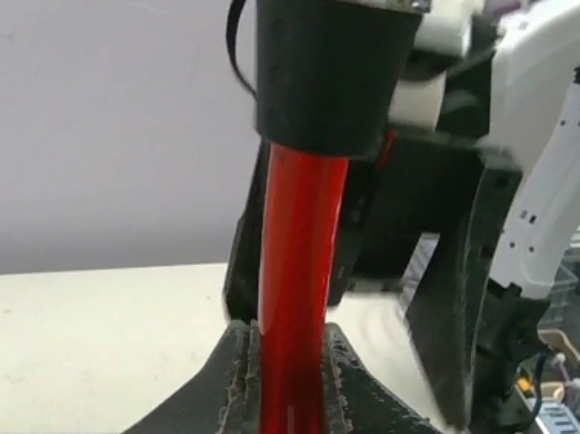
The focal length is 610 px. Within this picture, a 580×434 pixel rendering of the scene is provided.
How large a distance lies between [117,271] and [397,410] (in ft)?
2.44

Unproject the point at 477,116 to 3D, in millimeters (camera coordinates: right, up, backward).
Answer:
(112, 60, -363)

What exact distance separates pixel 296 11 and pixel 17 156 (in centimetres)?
74.7

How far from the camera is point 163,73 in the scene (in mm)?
726

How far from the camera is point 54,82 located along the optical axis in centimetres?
71.0

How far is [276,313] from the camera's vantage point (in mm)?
108

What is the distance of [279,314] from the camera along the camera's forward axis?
0.354ft

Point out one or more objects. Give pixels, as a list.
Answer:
- red cable (300, 271)

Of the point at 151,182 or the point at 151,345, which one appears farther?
the point at 151,182

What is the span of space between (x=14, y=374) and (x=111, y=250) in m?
0.25

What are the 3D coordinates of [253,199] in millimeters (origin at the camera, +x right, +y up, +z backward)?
(-16, 7, -261)

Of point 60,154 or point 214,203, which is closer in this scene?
point 60,154

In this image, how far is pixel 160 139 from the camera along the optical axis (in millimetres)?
768

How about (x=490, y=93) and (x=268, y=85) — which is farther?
(x=490, y=93)

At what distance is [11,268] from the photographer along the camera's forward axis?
0.82m

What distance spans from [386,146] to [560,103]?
680mm

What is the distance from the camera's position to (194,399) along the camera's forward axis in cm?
9.2

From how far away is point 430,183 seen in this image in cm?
27.5
